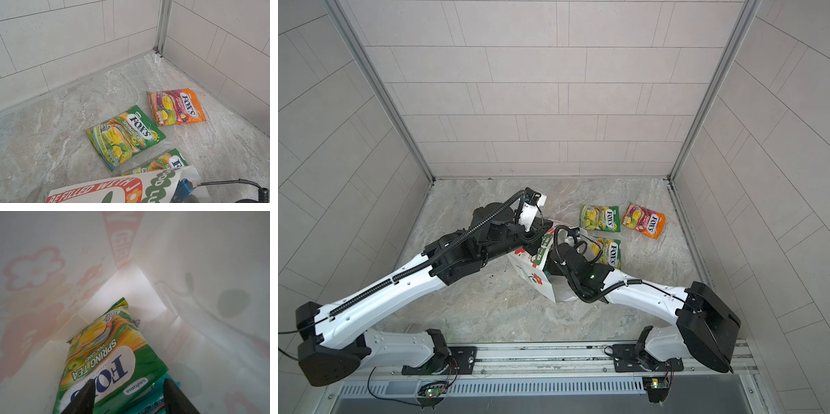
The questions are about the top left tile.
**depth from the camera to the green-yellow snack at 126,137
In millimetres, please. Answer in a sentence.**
Measured from the camera, the green-yellow snack at 126,137 is 502 millimetres away.

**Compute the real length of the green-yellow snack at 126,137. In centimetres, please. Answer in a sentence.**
The real-world length of the green-yellow snack at 126,137 comes to approximately 16.3 centimetres.

